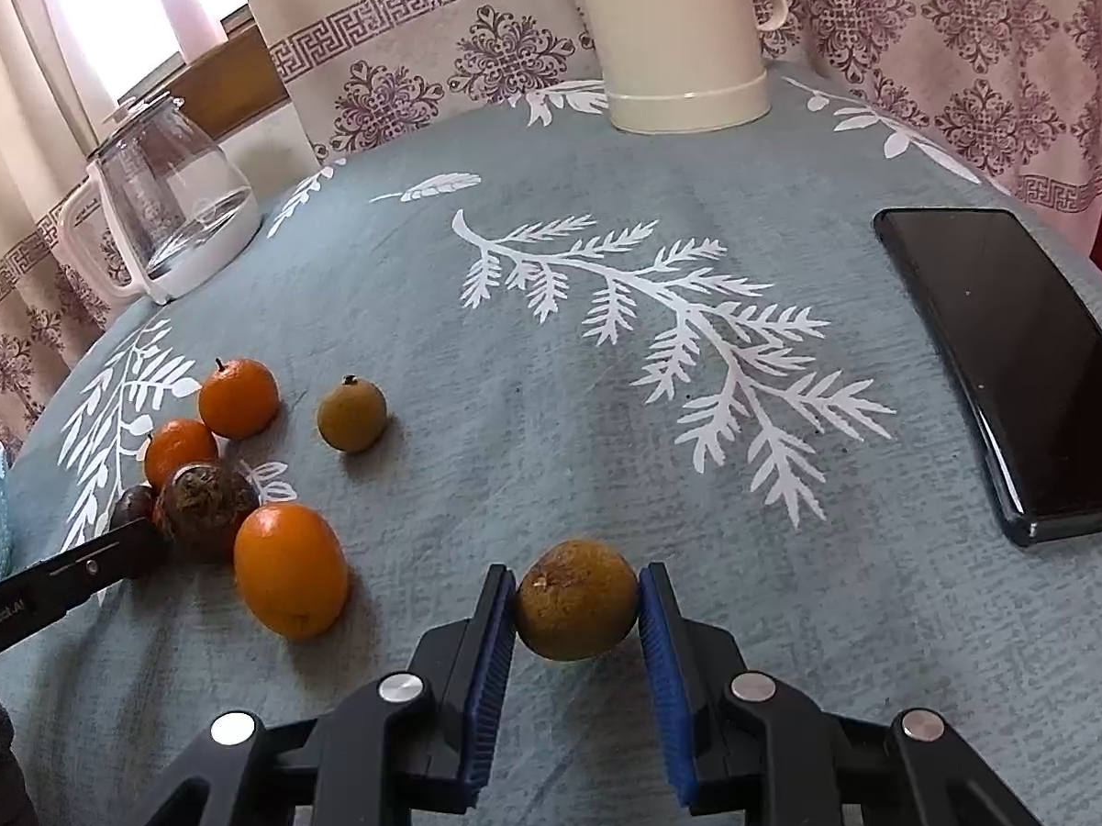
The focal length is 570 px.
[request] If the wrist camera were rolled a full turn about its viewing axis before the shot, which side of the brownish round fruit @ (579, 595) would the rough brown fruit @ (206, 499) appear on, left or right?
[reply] Left
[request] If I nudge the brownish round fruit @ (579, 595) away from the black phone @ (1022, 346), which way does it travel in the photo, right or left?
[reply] Left
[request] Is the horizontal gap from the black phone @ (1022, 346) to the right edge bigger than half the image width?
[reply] No
